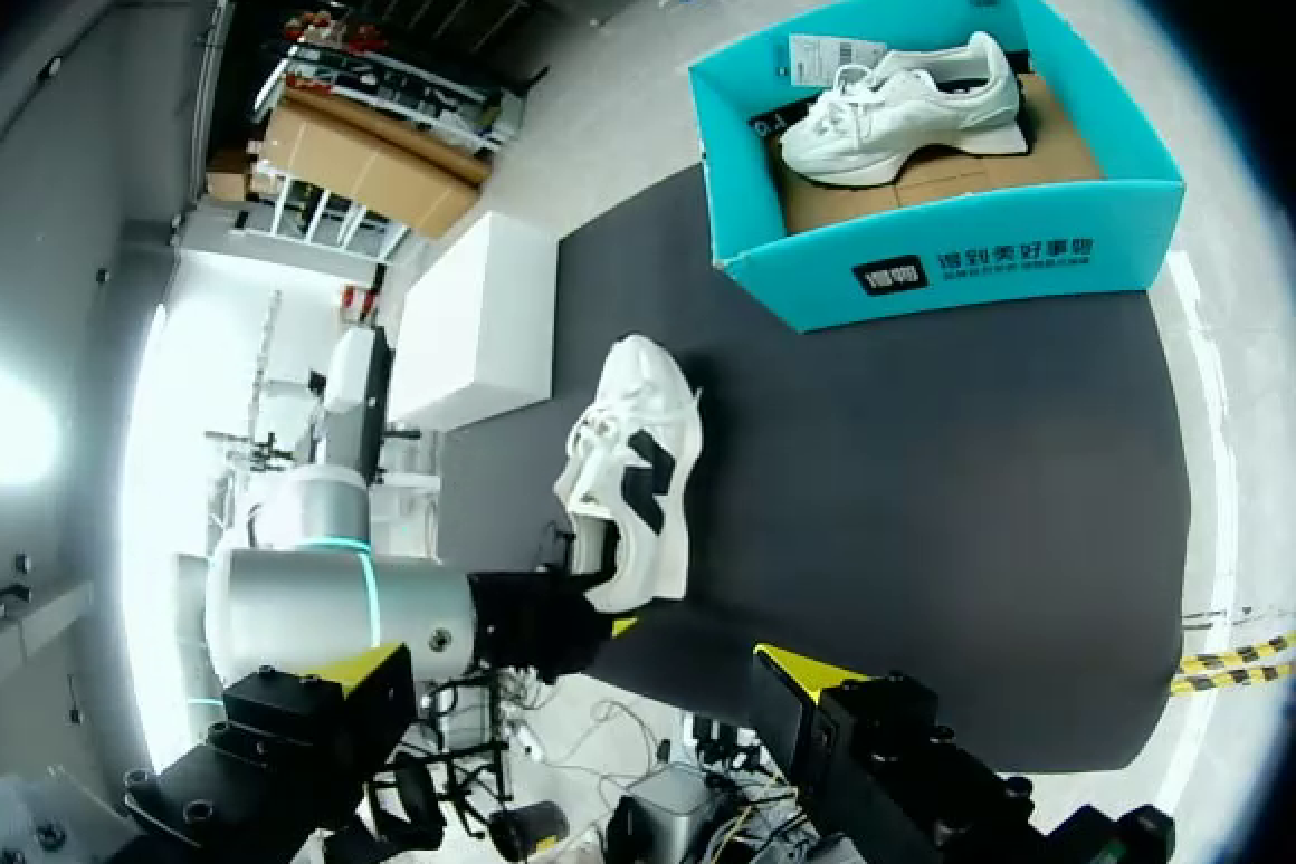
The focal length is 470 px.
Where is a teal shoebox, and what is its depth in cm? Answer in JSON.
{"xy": [941, 244], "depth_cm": 22.6}
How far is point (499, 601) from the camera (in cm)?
35.3
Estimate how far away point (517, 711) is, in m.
2.01
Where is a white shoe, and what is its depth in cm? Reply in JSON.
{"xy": [832, 139], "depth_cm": 31.9}
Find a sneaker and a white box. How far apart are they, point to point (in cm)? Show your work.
Sneaker: pixel (633, 449), depth: about 44.4 cm
White box: pixel (479, 315), depth: about 64.4 cm
Offset in the image plane: about 29.2 cm
Depth offset = 64.4 - 44.4 = 20.0 cm
Straight-line distance = sqrt(offset in the image plane^2 + depth offset^2) = sqrt(29.2^2 + 20.0^2) = 35.4 cm
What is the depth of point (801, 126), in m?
0.34
